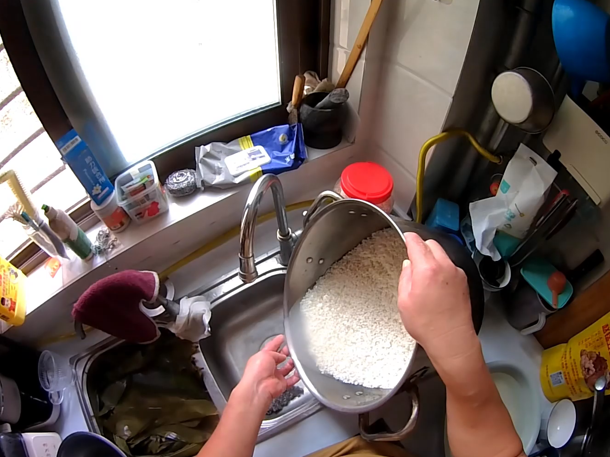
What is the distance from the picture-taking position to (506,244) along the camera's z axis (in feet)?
1.66

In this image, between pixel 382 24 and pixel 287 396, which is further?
pixel 287 396

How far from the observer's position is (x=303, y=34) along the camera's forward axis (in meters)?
0.58

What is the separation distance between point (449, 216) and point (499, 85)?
0.35 m

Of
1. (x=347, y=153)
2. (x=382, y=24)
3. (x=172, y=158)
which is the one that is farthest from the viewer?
(x=347, y=153)

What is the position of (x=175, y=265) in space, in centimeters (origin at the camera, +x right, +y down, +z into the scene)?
(-30.5, 8.4, 61.3)

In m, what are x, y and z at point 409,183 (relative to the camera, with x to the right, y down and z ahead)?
(0.255, -0.112, 0.654)

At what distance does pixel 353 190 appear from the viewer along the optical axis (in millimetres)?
587

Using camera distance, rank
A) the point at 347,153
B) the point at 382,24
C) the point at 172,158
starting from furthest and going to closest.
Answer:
the point at 347,153, the point at 172,158, the point at 382,24

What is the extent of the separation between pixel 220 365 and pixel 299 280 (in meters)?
0.33

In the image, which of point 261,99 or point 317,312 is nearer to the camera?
point 317,312

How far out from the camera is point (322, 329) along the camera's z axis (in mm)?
511

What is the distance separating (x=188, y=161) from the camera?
59.7cm

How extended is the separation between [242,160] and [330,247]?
0.914 feet

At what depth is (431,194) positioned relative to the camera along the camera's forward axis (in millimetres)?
684

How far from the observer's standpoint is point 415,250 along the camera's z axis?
0.27 m

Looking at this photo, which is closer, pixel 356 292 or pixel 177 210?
pixel 356 292

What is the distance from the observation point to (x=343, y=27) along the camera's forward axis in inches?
23.03

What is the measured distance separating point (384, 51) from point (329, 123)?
0.714 ft

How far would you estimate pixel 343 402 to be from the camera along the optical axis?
36.9 centimetres

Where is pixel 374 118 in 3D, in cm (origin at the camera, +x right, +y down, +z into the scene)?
(17.0, -27.2, 64.7)

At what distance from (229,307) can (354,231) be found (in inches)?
15.03

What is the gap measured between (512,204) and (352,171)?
350 mm
